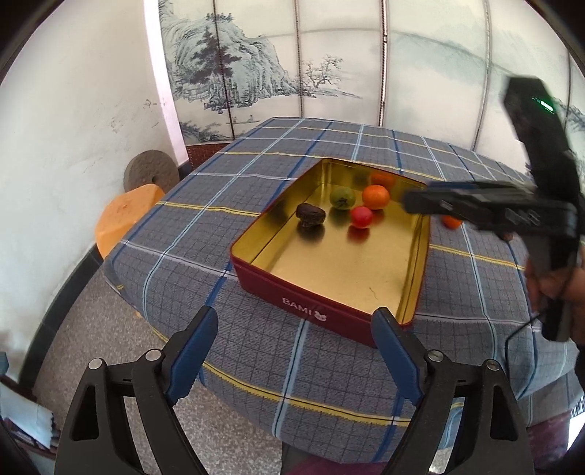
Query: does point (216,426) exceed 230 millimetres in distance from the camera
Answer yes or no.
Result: yes
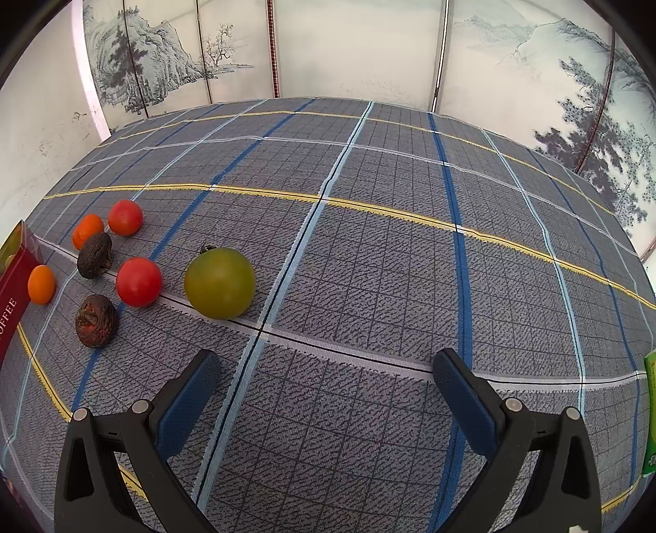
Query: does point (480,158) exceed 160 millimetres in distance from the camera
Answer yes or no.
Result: yes
